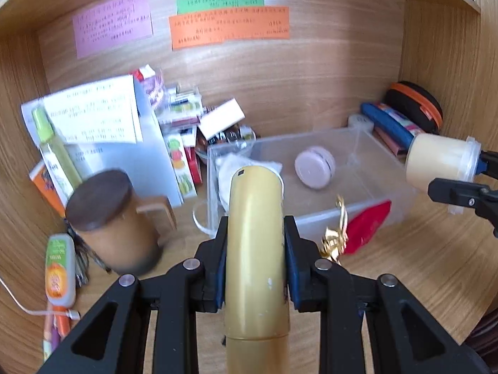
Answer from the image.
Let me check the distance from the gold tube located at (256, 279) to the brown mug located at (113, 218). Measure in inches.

about 6.6 in

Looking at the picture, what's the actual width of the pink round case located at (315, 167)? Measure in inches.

about 2.5 in

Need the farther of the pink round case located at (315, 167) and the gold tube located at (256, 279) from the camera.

the pink round case

